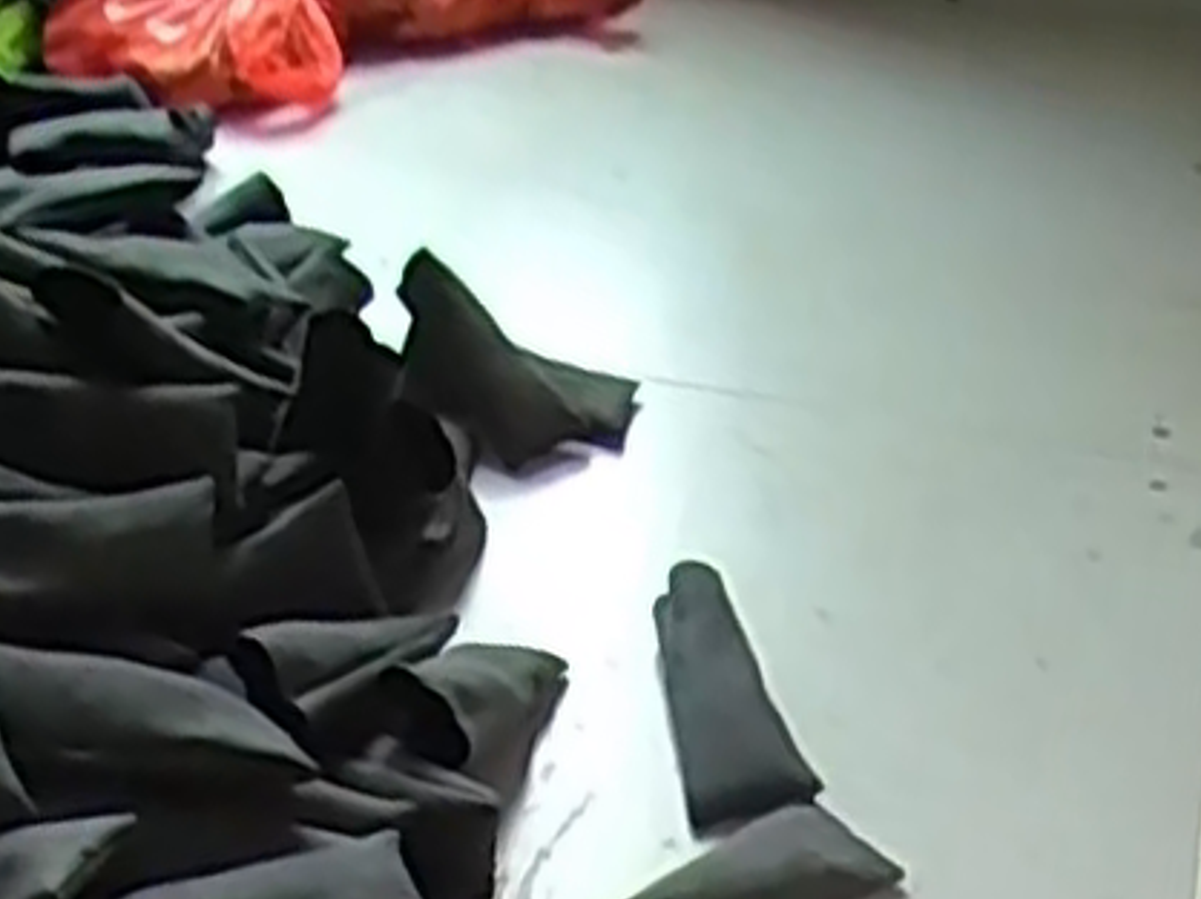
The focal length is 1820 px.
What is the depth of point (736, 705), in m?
0.614
